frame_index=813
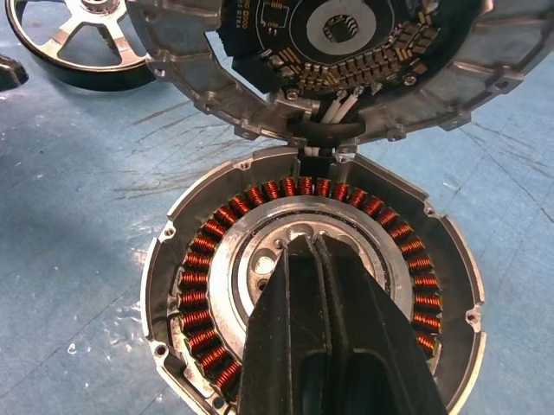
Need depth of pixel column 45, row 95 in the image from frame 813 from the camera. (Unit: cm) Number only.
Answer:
17.1
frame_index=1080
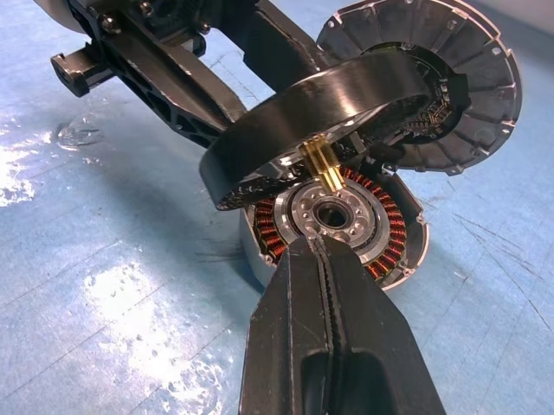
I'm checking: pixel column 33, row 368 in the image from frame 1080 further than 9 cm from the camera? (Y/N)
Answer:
Y.
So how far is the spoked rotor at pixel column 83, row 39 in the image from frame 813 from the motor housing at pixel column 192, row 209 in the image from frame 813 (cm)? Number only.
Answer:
15.5
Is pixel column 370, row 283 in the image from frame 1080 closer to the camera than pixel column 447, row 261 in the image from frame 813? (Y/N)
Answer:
Y.
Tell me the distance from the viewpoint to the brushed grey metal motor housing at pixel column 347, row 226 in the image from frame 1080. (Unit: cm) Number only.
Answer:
16.9
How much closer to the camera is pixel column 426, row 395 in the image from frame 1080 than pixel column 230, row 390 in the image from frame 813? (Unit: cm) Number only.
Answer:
3.6
